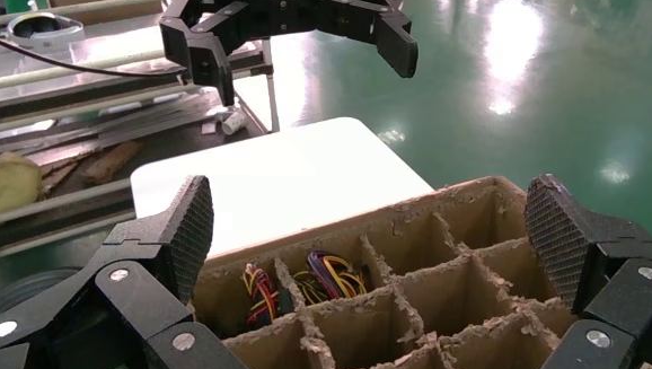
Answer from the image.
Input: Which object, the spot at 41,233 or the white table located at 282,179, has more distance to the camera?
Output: the spot at 41,233
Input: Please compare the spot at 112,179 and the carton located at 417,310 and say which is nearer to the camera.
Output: the carton located at 417,310
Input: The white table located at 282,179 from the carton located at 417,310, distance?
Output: about 64.5 centimeters
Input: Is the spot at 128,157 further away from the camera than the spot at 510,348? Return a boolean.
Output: true
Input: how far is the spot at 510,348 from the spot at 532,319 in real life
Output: about 3.7 centimeters
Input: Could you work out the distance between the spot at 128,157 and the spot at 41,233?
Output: about 41.3 centimeters
